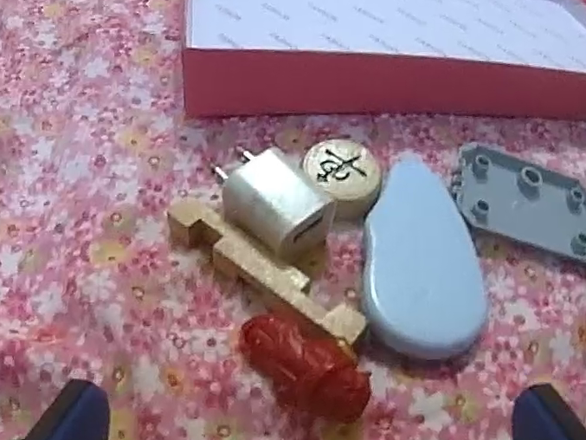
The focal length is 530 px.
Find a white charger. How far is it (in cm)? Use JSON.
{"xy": [279, 202], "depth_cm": 16.3}
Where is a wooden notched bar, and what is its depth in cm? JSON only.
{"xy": [256, 268], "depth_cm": 16.3}
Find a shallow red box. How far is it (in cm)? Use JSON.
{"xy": [415, 90], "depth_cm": 21.9}
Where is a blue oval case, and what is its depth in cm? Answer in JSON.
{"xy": [420, 268], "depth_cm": 16.4}
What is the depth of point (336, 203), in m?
0.183
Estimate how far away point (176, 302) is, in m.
0.163
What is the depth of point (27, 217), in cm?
17.9
